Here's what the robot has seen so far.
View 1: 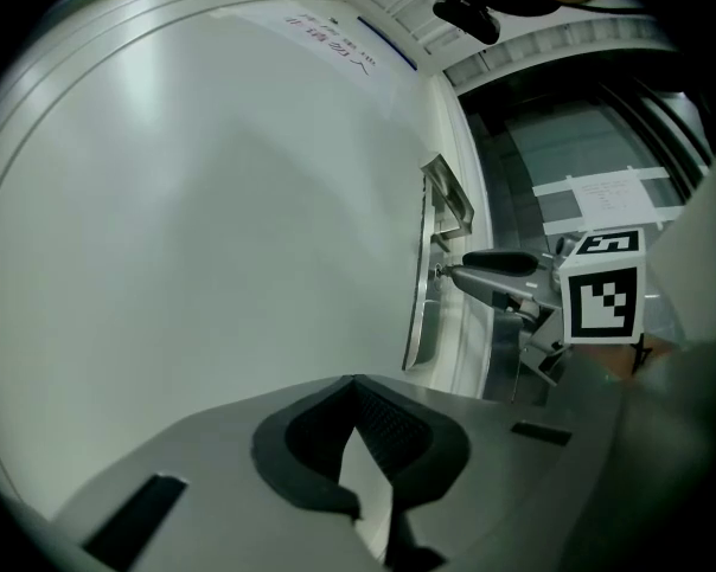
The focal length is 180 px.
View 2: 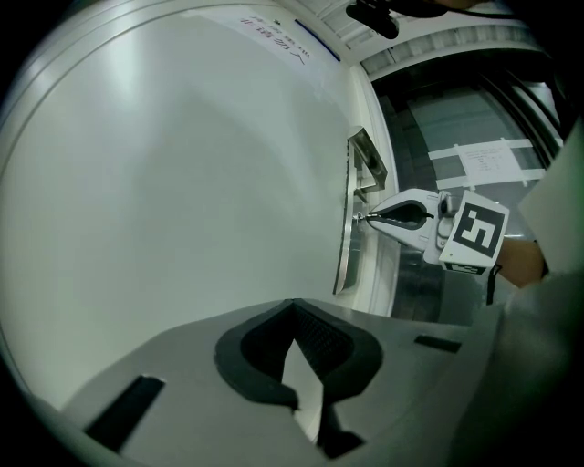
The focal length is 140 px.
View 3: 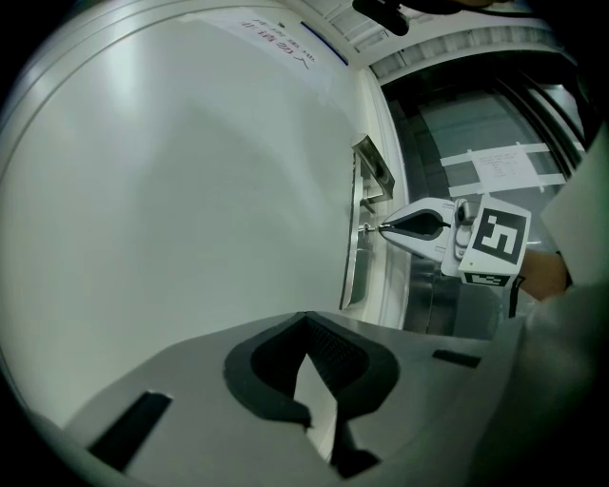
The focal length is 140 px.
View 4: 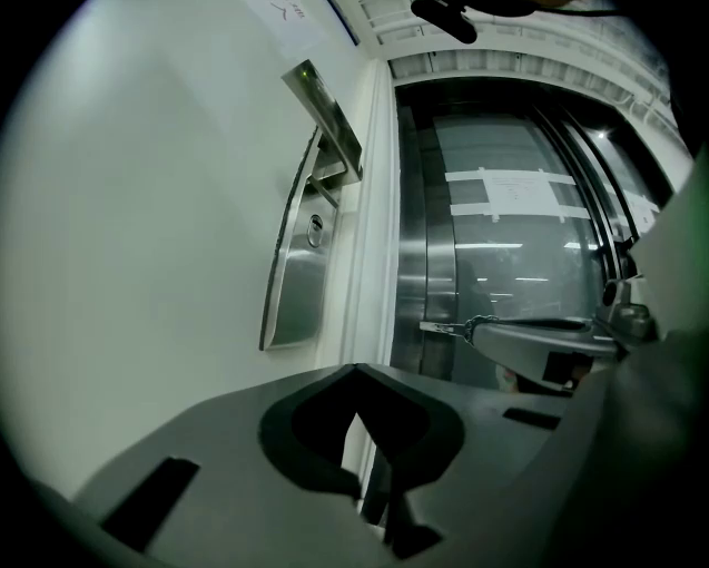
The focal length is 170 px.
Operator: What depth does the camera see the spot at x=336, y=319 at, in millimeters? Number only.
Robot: 200
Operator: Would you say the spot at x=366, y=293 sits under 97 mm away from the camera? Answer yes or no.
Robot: No.
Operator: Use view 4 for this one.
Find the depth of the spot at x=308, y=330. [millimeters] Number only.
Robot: 174
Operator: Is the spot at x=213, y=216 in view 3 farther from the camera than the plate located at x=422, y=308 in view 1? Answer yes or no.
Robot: No.
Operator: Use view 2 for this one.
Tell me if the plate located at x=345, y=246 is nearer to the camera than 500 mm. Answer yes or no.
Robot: Yes.
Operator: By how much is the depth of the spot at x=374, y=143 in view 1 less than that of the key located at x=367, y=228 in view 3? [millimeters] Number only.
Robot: 51
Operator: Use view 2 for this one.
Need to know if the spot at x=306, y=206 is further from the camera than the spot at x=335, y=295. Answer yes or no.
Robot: No.
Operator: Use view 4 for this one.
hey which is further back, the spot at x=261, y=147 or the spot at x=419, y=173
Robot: spot at x=419, y=173
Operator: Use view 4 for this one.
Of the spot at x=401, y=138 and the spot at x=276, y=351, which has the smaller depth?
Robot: spot at x=276, y=351
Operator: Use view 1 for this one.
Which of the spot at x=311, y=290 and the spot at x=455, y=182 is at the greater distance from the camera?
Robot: spot at x=455, y=182
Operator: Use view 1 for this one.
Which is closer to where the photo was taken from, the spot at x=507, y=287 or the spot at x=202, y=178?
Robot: spot at x=202, y=178
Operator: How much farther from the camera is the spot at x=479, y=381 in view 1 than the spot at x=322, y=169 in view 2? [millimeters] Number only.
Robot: 63
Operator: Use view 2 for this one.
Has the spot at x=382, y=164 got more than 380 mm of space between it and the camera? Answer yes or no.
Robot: No.
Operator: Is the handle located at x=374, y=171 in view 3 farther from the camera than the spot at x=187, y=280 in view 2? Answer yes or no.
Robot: Yes.
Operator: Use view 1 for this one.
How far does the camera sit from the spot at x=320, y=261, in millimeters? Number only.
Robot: 139
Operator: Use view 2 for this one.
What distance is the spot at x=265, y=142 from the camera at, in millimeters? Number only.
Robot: 131
